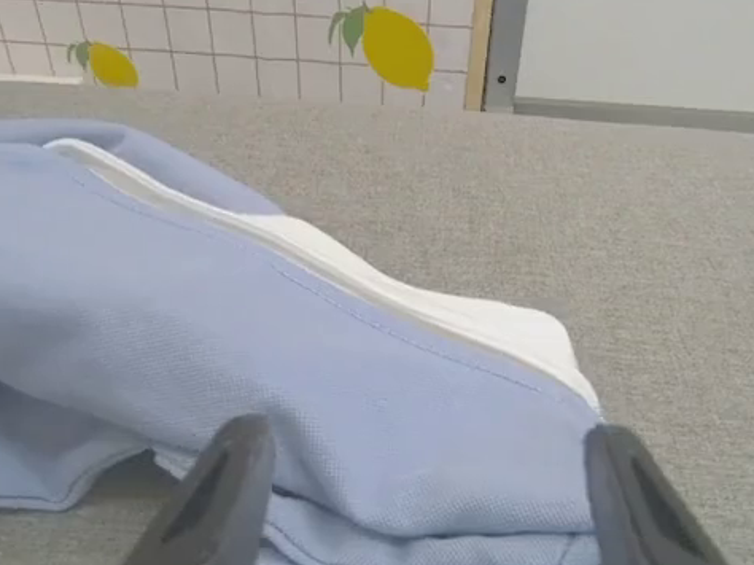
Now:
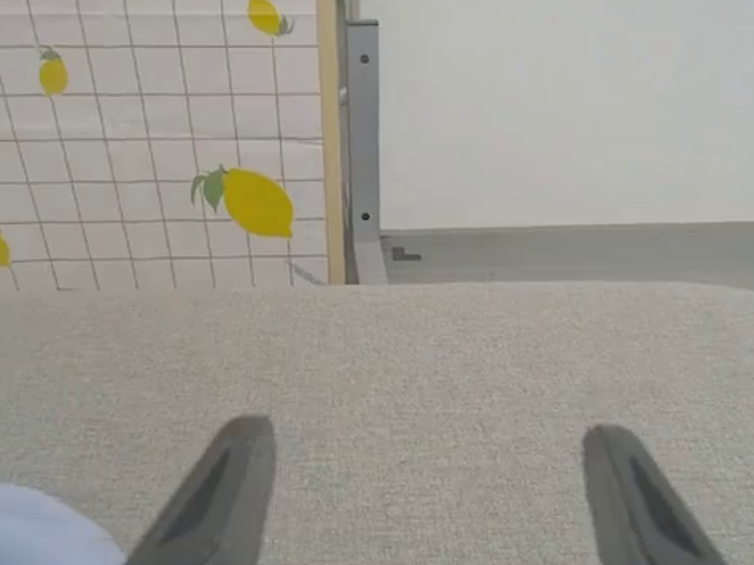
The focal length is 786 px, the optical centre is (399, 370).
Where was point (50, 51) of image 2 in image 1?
out of view
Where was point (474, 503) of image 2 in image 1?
[709, 337]
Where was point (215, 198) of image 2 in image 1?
[353, 39]
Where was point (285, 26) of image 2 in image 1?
out of view
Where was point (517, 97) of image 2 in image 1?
out of view
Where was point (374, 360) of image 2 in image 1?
[579, 185]
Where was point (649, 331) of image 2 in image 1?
out of view
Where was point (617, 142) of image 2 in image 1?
out of view
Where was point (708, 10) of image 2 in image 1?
out of view
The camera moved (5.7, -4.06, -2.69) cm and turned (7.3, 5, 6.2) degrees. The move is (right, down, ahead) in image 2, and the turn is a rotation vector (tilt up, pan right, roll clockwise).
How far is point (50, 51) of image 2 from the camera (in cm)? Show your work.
Same point in image 1: out of view, so can't triangulate
Estimated depth ≈ 83.2 cm
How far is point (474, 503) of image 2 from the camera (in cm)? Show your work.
Same point in image 1: (709, 337)
Lens distortion: small
Without the rotation = (709, 337) rotated by (-7.3, -5, -6.2) degrees = (632, 408)
Parallax in x = 632 - 474 = 158 px
Pixels from centre = 632 - 399 = 233 px
Depth = (focal length * move right - pixels from centre * move ahead) / parallax = (786 * 5.7 - 233 * (-2.69)) / 158 = (4480.2 - (-626.77)) / 158 = 5106.97 / 158 = 32.3 cm
